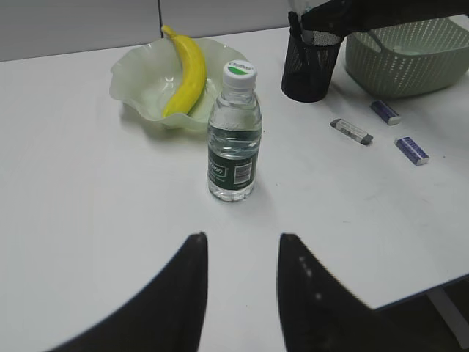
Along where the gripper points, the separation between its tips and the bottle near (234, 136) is 248 millimeters.
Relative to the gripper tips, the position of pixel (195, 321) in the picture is lower.
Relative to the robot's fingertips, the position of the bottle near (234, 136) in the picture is higher.
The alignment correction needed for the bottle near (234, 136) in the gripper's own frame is 4 millimeters to the left and 29 millimeters down.
